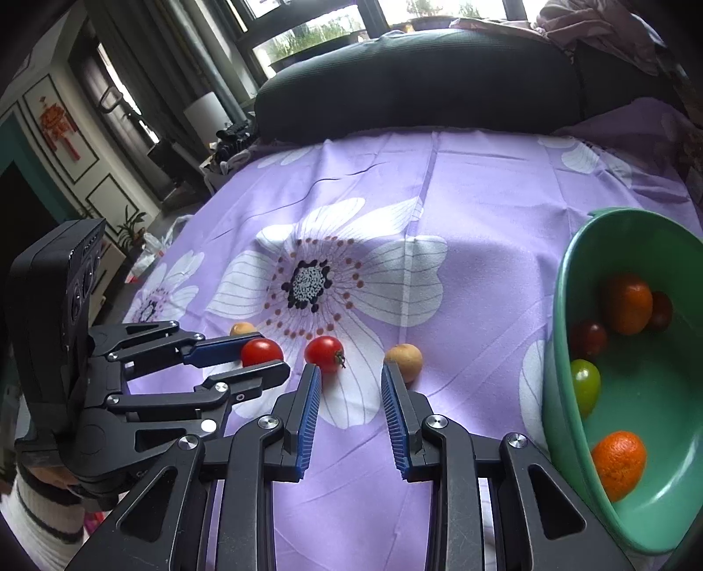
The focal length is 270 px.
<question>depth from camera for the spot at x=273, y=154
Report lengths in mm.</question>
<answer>Approximately 553 mm</answer>
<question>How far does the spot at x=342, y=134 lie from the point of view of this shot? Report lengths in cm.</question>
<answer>Approximately 49.8 cm</answer>
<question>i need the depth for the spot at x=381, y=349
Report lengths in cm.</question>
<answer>Approximately 19.4 cm</answer>
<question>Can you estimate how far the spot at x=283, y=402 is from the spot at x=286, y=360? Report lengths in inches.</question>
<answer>Approximately 5.2 in</answer>
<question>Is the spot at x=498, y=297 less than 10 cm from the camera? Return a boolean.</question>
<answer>False</answer>
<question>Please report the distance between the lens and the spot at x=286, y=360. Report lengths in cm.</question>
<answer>Approximately 21.8 cm</answer>
